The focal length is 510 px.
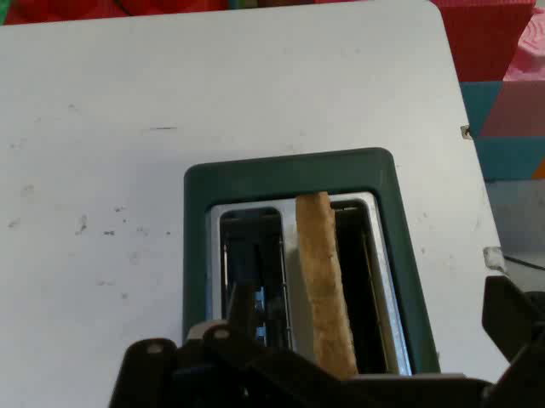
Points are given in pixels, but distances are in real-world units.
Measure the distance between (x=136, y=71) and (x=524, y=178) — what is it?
91.2 cm

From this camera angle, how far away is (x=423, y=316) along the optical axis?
0.262m

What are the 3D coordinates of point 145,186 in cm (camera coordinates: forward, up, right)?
(50.6, 1.7, -12.5)

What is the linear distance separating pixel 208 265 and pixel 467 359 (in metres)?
0.239

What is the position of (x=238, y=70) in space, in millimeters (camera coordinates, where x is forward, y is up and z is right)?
(578, 149, -38)

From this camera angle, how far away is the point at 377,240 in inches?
11.06

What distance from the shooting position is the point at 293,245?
11.14 inches

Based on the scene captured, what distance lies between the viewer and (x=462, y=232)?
0.458 m

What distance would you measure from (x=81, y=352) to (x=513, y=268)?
2.979 ft

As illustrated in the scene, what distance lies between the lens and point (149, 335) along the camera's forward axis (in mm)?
430

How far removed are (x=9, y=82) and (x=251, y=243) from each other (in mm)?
419

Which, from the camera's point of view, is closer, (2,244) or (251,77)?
(2,244)

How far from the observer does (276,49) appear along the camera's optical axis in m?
0.591

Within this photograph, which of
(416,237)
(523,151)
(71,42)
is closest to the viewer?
(416,237)

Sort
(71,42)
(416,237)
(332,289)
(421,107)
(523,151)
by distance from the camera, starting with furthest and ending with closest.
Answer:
(523,151) → (71,42) → (421,107) → (416,237) → (332,289)

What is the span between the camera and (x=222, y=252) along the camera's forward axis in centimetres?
29.3

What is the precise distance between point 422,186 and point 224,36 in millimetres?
293

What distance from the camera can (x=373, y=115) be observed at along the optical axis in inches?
20.98

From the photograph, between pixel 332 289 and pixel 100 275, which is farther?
pixel 100 275

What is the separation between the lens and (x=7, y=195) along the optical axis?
1.676ft

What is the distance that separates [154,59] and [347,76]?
0.221 metres

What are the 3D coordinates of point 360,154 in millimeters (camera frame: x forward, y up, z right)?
(309, 30, 53)

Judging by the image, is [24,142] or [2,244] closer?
[2,244]
